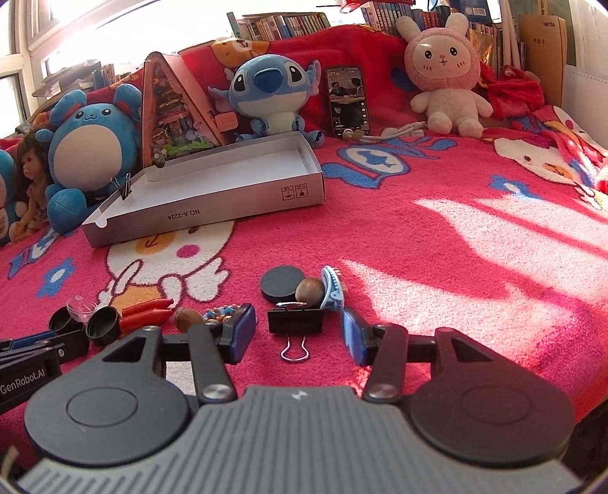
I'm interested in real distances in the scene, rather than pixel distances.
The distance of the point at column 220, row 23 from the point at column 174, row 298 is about 65 cm.
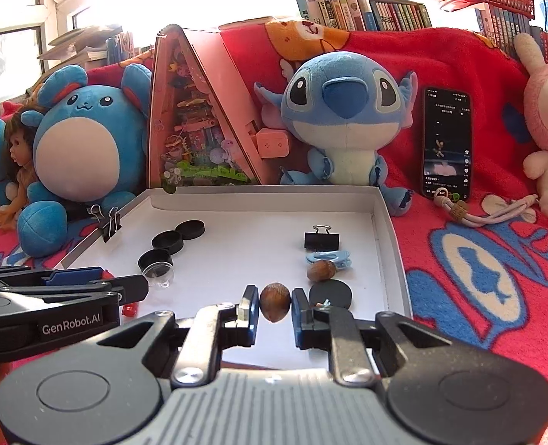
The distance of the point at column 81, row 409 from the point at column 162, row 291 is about 21 cm.
